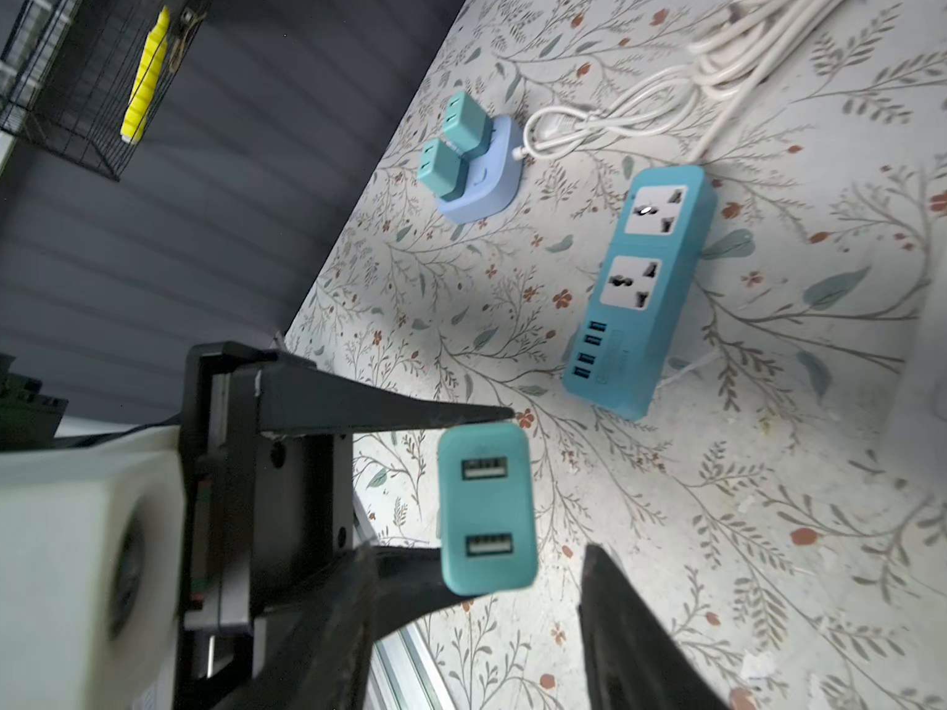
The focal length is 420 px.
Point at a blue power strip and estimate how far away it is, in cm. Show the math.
Position in the image: (641, 289)
Endpoints: (599, 405), (687, 166)
Apparent size = sqrt((687 - 599)^2 + (405 - 166)^2) = 255 px
Physical size: about 15.8 cm
Depth = focal length * physical size / apparent size = 420 * 15.8 / 255 = 26.0 cm
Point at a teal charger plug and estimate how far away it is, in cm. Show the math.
Position in the image: (485, 464)
Endpoints: (440, 512), (533, 505)
Apparent size = sqrt((533 - 440)^2 + (512 - 505)^2) = 93 px
Physical size: about 2.5 cm
Depth = focal length * physical size / apparent size = 420 * 2.5 / 93 = 11.3 cm
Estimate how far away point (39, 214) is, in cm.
50.4
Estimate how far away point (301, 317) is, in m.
0.68
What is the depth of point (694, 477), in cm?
24.1
